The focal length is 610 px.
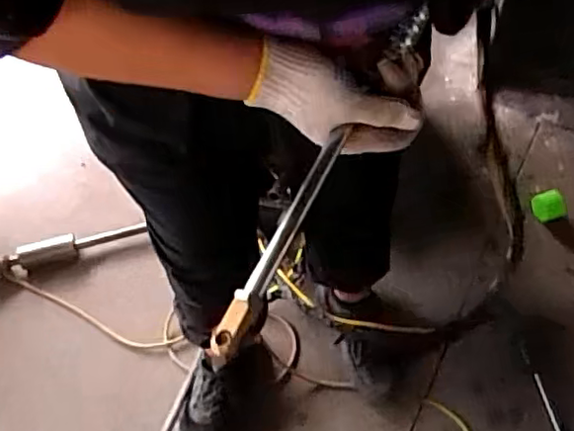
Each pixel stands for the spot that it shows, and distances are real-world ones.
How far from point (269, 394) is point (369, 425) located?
20.3 cm

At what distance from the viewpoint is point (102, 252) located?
1.41m

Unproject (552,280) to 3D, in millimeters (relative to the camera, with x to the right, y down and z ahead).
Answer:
(603, 146, 1371)

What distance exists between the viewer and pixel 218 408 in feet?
3.87

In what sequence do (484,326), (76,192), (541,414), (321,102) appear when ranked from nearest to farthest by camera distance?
(321,102) → (541,414) → (484,326) → (76,192)

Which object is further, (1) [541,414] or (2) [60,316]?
(2) [60,316]

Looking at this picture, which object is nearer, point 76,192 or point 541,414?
point 541,414

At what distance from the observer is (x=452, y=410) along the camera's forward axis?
3.944 ft

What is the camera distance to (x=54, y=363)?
4.316ft

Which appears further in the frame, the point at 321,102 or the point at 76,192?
the point at 76,192

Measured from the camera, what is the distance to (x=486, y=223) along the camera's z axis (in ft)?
4.59

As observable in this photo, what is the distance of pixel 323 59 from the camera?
1.675ft

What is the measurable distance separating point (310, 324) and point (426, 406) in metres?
0.28

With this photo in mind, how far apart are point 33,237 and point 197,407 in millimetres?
667

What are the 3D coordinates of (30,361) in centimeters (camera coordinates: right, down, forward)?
(-53.8, 30.5, 130.8)

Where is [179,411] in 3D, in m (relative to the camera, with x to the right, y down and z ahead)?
(-0.200, 0.365, 1.157)

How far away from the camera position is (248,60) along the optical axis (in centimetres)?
52.4

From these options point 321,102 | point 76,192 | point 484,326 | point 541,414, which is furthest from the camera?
point 76,192

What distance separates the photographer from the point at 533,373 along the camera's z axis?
4.070 ft

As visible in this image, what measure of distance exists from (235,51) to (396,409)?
2.933 ft

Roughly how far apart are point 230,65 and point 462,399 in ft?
3.10

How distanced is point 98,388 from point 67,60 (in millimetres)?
968

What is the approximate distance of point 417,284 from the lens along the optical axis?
4.416 ft
